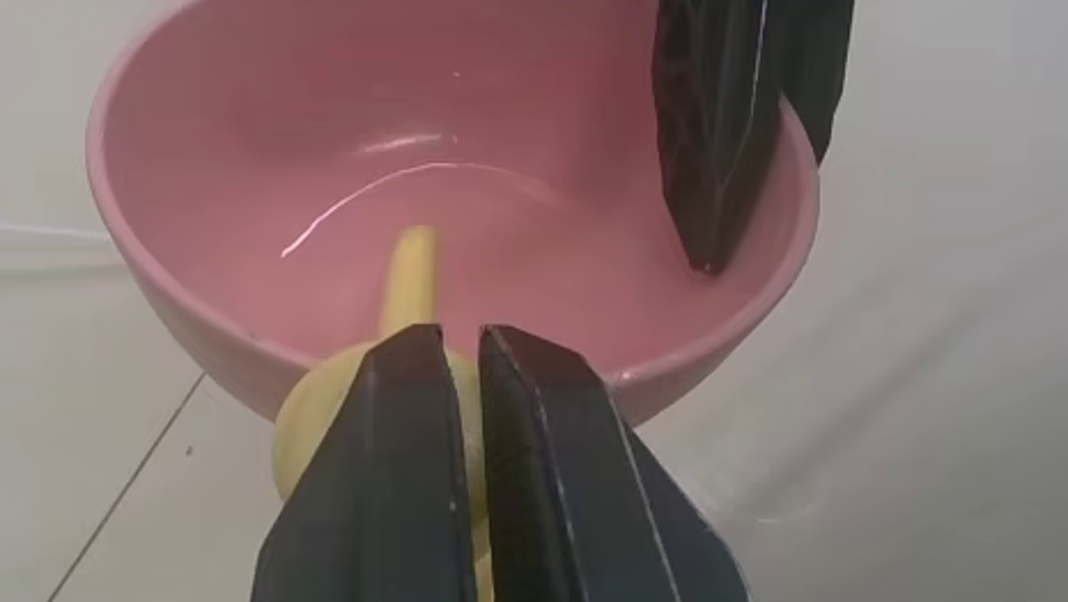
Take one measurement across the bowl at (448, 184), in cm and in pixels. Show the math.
Real size ≈ 12.1 cm
Edge pixels: (90, 178), (818, 192)
Size in the image = √((818 - 90)² + (192 - 178)²) = 728 px
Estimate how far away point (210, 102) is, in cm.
19.3
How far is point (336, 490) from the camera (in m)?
0.068
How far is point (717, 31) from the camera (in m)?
0.160
